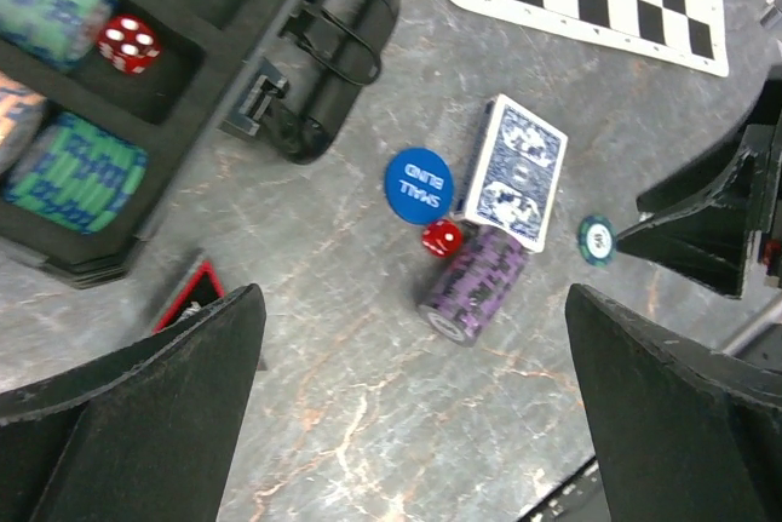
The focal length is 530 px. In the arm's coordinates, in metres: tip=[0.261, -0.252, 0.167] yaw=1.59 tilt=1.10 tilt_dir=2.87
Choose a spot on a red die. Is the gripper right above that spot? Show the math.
Red die: at (128, 46)
Spot straight below the gripper: (275, 303)
Offset right in the image ≈ -0.078 m
Offset up in the image ≈ 0.104 m
Image right, in the arm's axes = (cos(yaw), sin(yaw)) = (cos(1.59), sin(1.59)) = (-0.019, 1.000)
Image up, in the arm's axes = (-sin(yaw), cos(yaw)) = (-1.000, -0.019)
Move = offset right × image right + offset up × image up = -0.078 × (-0.019, 1.000) + 0.104 × (-1.000, -0.019) = (-0.103, -0.080) m
New position = tip + move = (0.261, -0.252) + (-0.103, -0.080) = (0.158, -0.332) m
Distance to move = √((-0.103)² + (-0.080)²) = 0.130 m
Lined up (within 0.02 m)? 0.130 ≥ 0.02, so no
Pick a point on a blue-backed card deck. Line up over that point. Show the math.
Blue-backed card deck: at (507, 198)
Spot straight below the gripper: (275, 303)
Offset right in the image ≈ 0.143 m
Offset up in the image ≈ 0.068 m
Image right, in the arm's axes = (cos(yaw), sin(yaw)) = (cos(1.59), sin(1.59)) = (-0.019, 1.000)
Image up, in the arm's axes = (-sin(yaw), cos(yaw)) = (-1.000, -0.019)
Move = offset right × image right + offset up × image up = 0.143 × (-0.019, 1.000) + 0.068 × (-1.000, -0.019) = (-0.071, 0.142) m
New position = tip + move = (0.261, -0.252) + (-0.071, 0.142) = (0.190, -0.110) m
Distance to move = √((-0.071)² + 0.142²) = 0.159 m
Lined up to begin with (within 0.02 m)? 0.159 ≥ 0.02, so no
